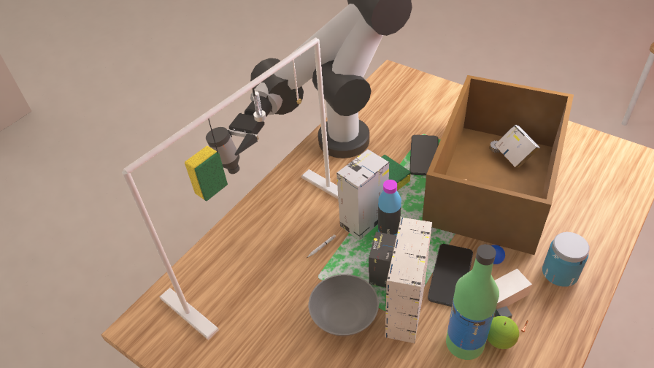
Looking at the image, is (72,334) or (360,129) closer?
(360,129)

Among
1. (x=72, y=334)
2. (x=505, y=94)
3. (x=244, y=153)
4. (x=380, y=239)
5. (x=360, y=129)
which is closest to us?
(x=380, y=239)

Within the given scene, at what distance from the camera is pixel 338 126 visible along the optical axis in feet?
4.888

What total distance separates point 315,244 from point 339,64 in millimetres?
435

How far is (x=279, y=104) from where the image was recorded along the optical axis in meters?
1.508

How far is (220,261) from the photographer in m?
1.323

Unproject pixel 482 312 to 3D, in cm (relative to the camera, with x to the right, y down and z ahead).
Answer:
(27.1, 22.4, 99.5)

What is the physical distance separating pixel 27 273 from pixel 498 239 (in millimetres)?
2114

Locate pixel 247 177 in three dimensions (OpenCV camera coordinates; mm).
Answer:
(-394, -34, 2845)

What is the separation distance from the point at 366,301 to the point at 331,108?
0.512 m

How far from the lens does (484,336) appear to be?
106.6 cm

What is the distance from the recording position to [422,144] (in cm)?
153.8

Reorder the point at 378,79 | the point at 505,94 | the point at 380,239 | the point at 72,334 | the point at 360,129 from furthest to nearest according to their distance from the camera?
the point at 72,334 → the point at 378,79 → the point at 360,129 → the point at 505,94 → the point at 380,239

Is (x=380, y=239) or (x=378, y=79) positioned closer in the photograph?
(x=380, y=239)

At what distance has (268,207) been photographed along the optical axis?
4.689ft

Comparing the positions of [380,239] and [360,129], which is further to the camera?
[360,129]

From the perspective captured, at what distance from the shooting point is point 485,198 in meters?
1.218

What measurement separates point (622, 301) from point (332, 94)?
158.7 centimetres

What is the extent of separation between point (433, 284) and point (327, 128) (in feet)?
1.790

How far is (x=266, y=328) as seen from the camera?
1.196 m

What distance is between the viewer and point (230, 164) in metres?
1.403

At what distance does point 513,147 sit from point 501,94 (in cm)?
13.8

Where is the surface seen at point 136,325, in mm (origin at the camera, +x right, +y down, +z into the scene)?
(-405, 301, 1219)
